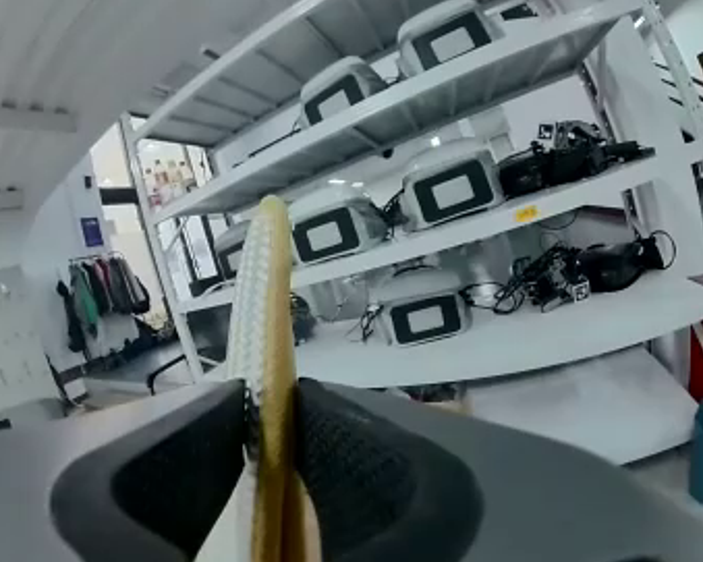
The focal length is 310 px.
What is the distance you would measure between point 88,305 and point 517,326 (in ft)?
13.712

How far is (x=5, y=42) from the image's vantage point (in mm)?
798

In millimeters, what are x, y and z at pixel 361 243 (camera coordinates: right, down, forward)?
(36, -122, 1050)

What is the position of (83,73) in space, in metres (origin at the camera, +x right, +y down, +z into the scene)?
(-1.909, -1.505, 1.440)

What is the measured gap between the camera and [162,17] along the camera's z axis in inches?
54.07

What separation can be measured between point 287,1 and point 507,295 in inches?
81.96

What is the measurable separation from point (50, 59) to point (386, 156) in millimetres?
2327

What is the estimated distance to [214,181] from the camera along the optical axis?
103.4 centimetres

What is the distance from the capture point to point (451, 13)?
0.774m

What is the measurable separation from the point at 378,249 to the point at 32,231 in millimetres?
4413

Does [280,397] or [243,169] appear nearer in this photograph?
[280,397]

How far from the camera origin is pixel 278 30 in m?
0.821

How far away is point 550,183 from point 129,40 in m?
2.540

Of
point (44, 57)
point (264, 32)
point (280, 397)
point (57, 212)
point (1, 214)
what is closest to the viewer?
point (280, 397)

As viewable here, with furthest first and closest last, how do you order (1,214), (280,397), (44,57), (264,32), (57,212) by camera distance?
(57,212)
(1,214)
(44,57)
(264,32)
(280,397)

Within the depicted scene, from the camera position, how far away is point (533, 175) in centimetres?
100.4

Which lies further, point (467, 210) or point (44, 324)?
point (44, 324)

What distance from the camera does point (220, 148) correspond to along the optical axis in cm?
164.7

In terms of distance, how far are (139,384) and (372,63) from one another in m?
3.286

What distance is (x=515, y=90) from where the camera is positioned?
1.170 metres

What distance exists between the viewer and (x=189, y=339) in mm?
1301

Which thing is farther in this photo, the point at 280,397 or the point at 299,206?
the point at 299,206

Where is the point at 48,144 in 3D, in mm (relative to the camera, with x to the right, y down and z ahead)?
(-2915, -1277, 1964)
